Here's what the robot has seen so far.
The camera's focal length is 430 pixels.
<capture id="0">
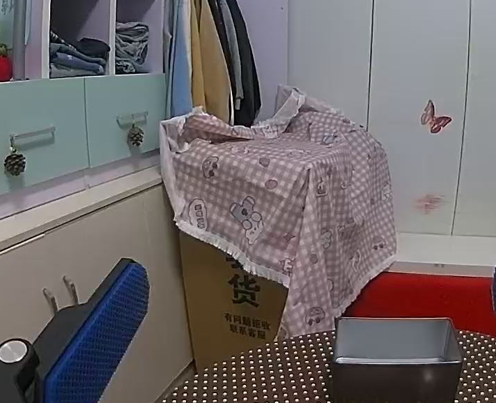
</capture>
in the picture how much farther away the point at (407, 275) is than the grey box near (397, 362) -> About 107.0 centimetres.
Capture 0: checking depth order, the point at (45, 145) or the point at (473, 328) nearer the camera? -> The point at (45, 145).
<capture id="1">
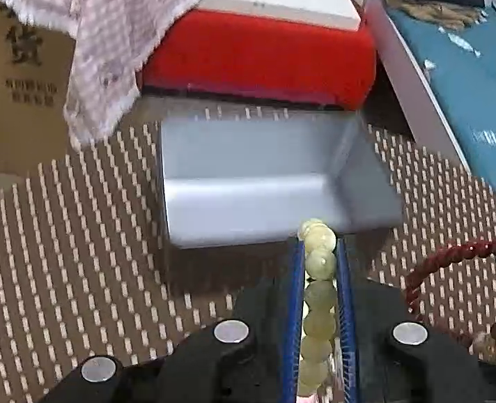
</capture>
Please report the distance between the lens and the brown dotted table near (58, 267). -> About 27.0 centimetres.
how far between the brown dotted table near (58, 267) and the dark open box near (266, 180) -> About 17.2 centimetres.
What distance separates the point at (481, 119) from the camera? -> About 95.9 centimetres.
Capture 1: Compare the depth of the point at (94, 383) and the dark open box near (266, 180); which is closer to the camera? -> The point at (94, 383).
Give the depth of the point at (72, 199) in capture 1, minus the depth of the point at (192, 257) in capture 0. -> -103.0 centimetres.
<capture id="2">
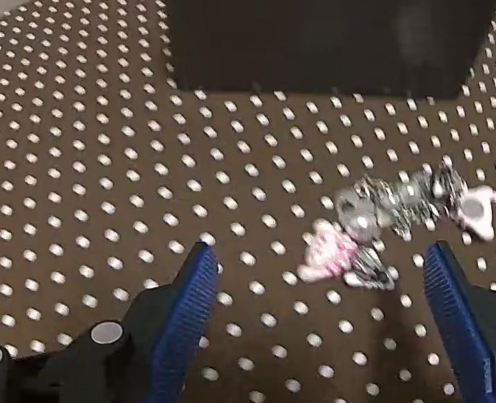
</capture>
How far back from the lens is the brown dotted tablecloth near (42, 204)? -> About 16.6 centimetres.
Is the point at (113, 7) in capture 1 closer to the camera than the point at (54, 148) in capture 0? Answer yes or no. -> Yes.
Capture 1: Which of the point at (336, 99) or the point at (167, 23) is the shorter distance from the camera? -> The point at (167, 23).
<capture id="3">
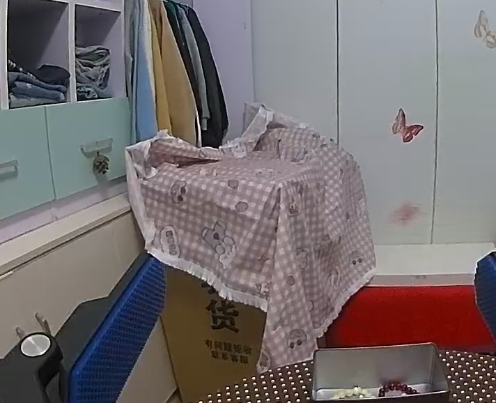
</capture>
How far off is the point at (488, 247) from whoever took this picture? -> About 157.7 centimetres.
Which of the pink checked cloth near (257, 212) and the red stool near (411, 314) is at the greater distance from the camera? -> The red stool.
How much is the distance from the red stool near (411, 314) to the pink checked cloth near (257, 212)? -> About 77.5 centimetres.
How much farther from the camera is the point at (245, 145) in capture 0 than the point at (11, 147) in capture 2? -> 113.9 centimetres.
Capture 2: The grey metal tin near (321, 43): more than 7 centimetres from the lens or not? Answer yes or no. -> Yes.
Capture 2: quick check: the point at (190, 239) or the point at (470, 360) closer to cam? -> The point at (470, 360).
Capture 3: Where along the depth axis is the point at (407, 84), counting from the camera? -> About 157.3 centimetres.
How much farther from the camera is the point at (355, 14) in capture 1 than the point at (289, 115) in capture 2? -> 107.6 centimetres.
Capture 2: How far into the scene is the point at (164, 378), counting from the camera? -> About 7.8 centimetres.
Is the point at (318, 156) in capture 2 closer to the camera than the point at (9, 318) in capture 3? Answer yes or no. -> Yes.
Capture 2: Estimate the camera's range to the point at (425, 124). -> About 18.8 centimetres.
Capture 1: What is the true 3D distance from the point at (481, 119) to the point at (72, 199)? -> About 99.1 centimetres.
